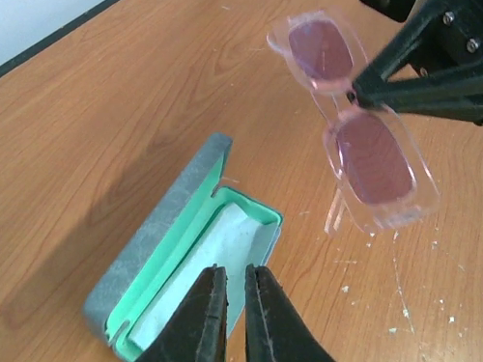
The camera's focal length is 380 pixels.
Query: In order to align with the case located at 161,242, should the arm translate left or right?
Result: Left.
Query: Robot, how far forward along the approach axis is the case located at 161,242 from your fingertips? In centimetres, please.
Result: 12 centimetres.
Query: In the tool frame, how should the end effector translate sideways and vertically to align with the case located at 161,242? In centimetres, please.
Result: Left: 5 centimetres, down: 8 centimetres.
